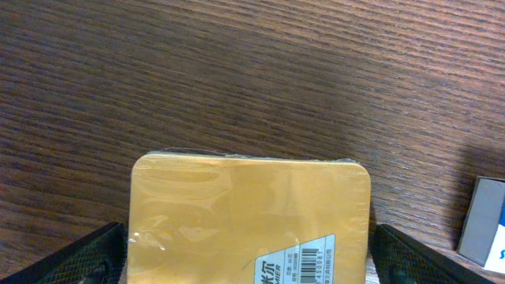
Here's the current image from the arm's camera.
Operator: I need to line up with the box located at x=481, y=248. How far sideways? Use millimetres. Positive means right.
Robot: 81
